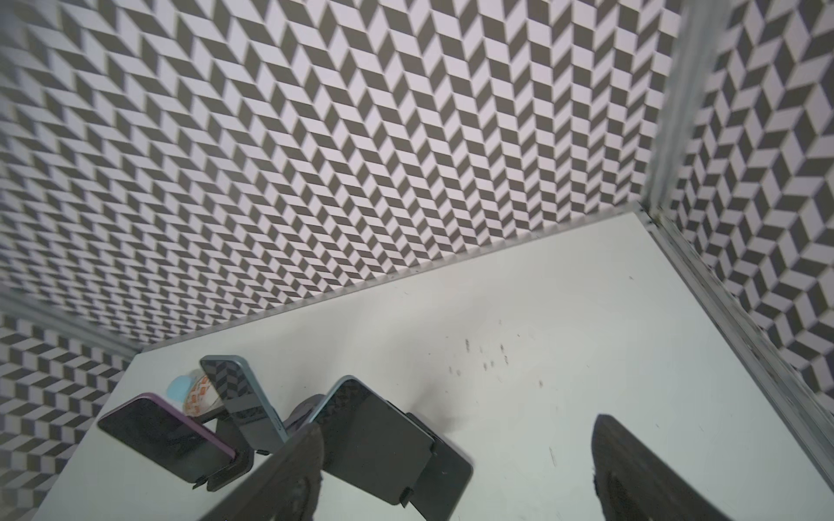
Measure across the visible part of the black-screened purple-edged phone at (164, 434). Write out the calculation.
Physical span ≈ 15.2 cm
Opposite edges: (118, 406), (221, 470)
Span in the image = √((221 − 118)² + (470 − 406)²) = 121 px
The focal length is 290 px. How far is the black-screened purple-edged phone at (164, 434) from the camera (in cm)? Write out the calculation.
Distance = focal length × physical span / span in the image = 290 × 15.2 / 121 = 36.4 cm
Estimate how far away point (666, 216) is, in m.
0.47
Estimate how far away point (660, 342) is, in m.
0.36
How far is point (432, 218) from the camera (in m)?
0.49
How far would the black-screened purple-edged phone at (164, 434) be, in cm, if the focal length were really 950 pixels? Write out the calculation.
Distance = focal length × physical span / span in the image = 950 × 15.2 / 121 = 119.3 cm
